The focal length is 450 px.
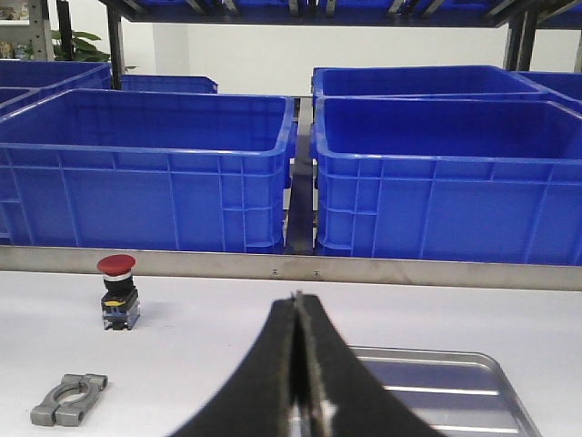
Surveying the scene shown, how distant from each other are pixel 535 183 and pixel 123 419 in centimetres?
50.2

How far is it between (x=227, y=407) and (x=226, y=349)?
41.0 centimetres

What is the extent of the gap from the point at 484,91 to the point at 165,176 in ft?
2.681

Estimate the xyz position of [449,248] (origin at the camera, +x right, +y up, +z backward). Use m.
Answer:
(0.211, -0.054, -0.589)

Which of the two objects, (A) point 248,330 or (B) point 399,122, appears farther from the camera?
(B) point 399,122

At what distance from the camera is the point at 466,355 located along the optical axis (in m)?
0.438

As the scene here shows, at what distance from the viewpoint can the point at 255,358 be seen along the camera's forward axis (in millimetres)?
84

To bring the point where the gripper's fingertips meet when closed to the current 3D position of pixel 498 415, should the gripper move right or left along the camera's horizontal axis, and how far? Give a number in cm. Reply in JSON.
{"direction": "right", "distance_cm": 17.2}

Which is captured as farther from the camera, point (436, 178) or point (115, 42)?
point (115, 42)

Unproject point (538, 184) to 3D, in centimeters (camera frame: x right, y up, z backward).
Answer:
(29.8, 2.8, -53.8)

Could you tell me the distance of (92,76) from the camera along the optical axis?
101.6 centimetres

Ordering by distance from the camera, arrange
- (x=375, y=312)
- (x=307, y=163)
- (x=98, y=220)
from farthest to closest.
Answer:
1. (x=307, y=163)
2. (x=98, y=220)
3. (x=375, y=312)

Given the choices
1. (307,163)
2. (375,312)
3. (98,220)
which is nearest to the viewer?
(375,312)

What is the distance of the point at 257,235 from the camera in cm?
59.6

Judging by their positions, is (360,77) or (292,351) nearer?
(292,351)

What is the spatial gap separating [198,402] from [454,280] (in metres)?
0.368

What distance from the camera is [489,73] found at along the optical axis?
3.420ft

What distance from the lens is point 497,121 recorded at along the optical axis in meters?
0.801

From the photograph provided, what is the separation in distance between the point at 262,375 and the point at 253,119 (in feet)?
2.551

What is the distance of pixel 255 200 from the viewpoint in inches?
22.55

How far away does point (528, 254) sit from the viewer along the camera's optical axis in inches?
22.94

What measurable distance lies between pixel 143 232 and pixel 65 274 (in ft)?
0.398

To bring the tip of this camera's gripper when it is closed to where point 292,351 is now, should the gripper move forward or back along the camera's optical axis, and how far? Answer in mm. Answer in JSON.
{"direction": "back", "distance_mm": 30}

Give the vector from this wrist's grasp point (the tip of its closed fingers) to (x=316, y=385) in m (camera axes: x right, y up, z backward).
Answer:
(0.002, 0.002, 0.041)

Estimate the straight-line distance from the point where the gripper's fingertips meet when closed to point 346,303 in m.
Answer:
0.445

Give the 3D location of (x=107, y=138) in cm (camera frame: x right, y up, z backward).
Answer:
(-34.2, 13.1, -85.4)

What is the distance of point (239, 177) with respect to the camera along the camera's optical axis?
55.7cm
